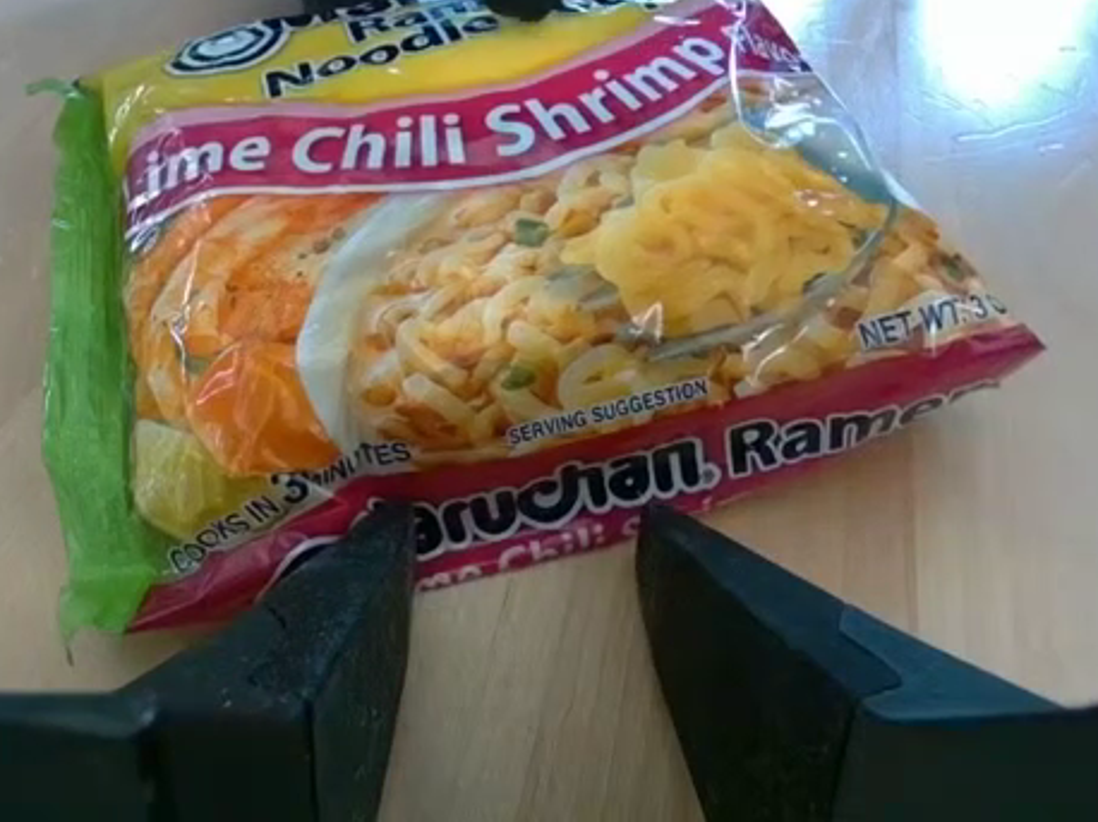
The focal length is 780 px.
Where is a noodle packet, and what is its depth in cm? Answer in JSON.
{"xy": [509, 272], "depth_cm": 10.0}
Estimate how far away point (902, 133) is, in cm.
15.9
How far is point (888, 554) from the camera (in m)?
0.103
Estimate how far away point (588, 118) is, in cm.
11.4
